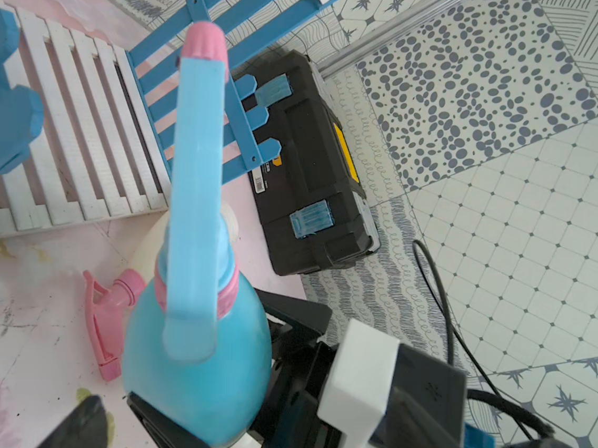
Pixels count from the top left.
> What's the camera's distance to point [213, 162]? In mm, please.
93 millimetres, roughly.
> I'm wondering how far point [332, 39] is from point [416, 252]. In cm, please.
Just about 48 centimetres.
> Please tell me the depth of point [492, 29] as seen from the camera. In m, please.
0.77 metres from the camera.
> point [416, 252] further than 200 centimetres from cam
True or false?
False
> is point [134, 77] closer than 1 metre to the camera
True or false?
True
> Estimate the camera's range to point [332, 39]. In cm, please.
About 81 centimetres.
